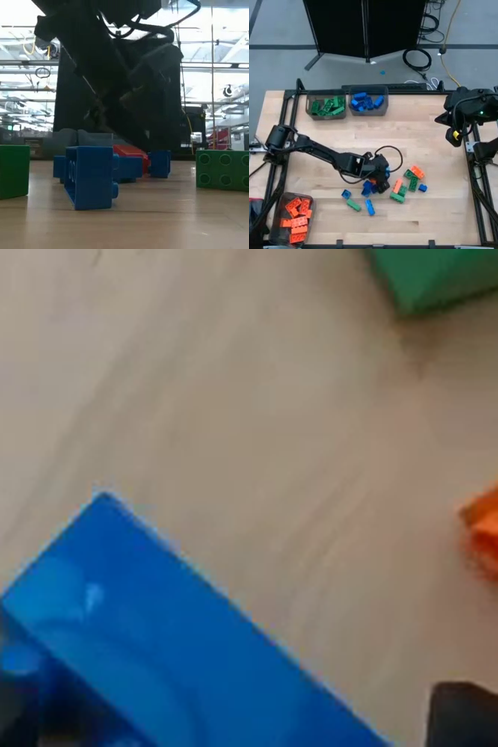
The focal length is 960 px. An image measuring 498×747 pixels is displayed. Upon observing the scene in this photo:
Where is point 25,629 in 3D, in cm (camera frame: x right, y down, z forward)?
(-2.6, 1.5, 10.6)

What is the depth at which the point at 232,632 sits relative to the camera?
0.113m

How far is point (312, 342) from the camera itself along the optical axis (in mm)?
164

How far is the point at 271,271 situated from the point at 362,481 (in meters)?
0.040

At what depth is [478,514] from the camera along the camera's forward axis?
15.5 cm

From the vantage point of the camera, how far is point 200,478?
0.150m

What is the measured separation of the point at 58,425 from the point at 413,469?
0.058 m

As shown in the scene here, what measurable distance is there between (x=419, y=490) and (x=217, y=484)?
0.110 feet

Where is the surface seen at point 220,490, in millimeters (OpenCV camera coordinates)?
(-5, -1, 151)

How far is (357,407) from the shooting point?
0.162 meters

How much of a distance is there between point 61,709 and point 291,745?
30mm

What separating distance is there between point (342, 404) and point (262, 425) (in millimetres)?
15

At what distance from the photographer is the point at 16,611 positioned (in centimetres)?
10.6

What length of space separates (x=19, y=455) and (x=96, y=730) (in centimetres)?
4.9

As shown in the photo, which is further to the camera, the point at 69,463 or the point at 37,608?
the point at 69,463

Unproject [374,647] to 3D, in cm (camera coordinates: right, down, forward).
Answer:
(1.9, 2.3, 14.9)

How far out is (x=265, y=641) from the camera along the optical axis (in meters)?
0.114

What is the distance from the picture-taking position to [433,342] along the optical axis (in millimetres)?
171

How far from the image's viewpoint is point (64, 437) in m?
0.146

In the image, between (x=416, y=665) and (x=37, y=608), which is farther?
(x=416, y=665)
